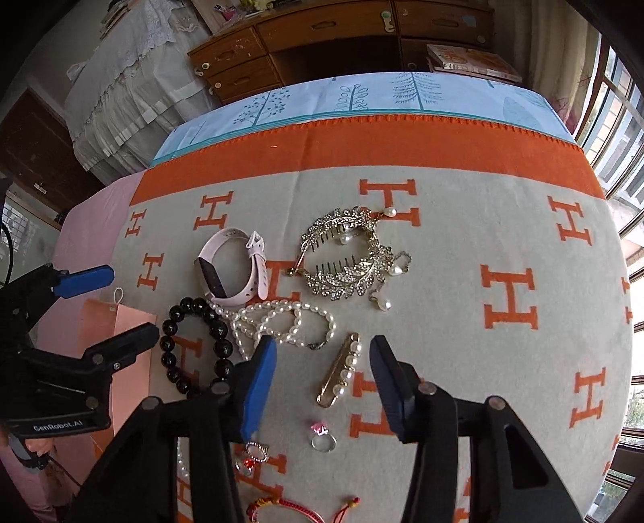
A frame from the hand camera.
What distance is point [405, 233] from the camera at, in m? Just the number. 0.17
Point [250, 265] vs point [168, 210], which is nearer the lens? point [250, 265]
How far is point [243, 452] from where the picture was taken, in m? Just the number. 0.15
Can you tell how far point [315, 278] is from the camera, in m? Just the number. 0.17
